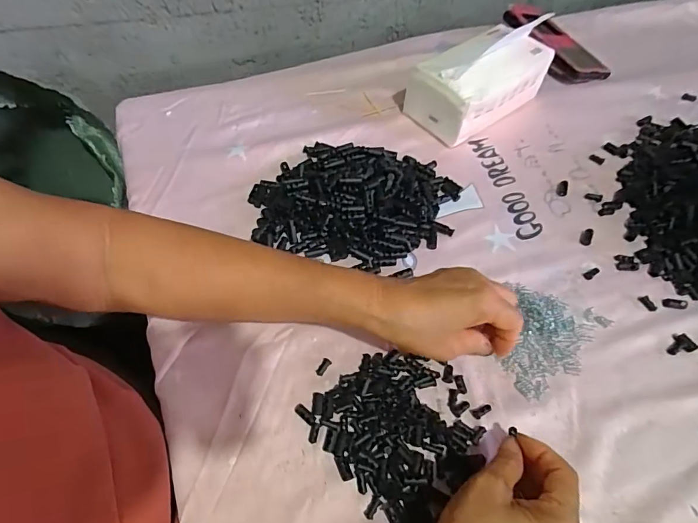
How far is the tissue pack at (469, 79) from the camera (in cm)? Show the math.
Opposite edges: (410, 119), (552, 48)
Real size: about 19.3 cm
Size in the image = sqrt((552 - 410)^2 + (119 - 48)^2) = 159 px
Focal length: about 430 px
Depth = focal length * real size / size in the image = 430 * 19.3 / 159 = 52.2 cm
